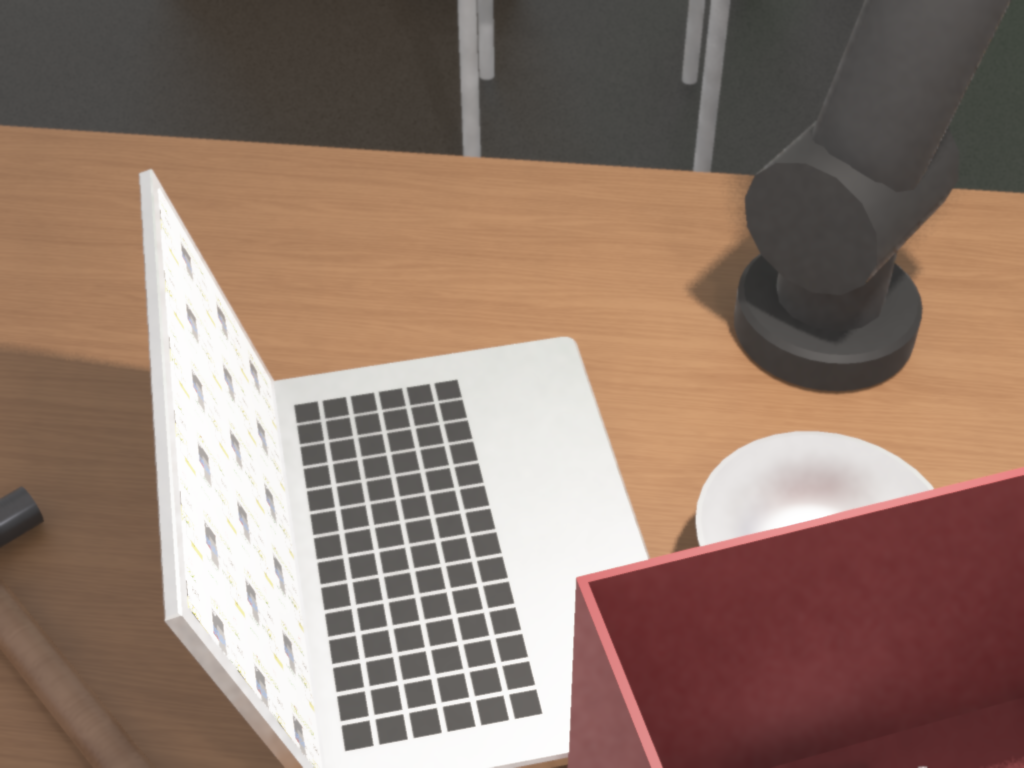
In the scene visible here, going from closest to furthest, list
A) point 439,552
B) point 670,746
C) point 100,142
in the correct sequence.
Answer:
point 670,746 → point 439,552 → point 100,142

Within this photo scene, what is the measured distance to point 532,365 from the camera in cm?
100.6

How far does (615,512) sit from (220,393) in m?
0.255

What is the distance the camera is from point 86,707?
80.9cm

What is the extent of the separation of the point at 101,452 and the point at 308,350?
15.9 cm

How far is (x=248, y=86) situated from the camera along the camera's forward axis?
2.744 metres

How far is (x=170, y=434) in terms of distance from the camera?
0.715 m

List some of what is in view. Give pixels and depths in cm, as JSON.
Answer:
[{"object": "laptop", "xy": [376, 532], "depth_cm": 90.6}]

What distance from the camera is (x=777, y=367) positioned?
1.002 meters

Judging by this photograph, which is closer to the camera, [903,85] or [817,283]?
[903,85]

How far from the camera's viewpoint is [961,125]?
2647 millimetres

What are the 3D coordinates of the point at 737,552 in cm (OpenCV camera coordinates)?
(9.9, 7.4, 64.2)

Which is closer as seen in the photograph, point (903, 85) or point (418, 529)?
point (903, 85)

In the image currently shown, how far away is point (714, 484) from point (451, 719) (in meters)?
0.212

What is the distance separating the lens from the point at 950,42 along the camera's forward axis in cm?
80.9

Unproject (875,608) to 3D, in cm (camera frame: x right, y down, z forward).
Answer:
(17.6, 10.9, 71.3)

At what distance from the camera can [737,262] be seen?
109.5cm

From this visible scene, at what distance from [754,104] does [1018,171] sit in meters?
0.480
